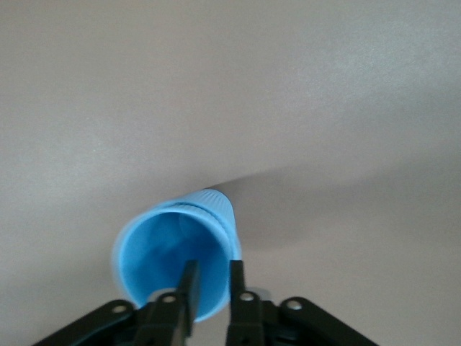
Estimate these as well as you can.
Operator: how far ahead of the gripper tips is the blue cup at pixel (161, 256) along its axis
Give it in cm.
Robot: 5.6 cm
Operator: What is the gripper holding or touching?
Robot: Possibly a blue cup's rim; contact isn't clear
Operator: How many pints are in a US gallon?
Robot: 8 pints
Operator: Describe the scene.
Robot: A light blue cup lies on its side on a plain greyish surface, with its open end facing the camera. Two black gripper fingers reach in from the bottom edge, near the cup's rim. The cup casts a soft shadow to the right.
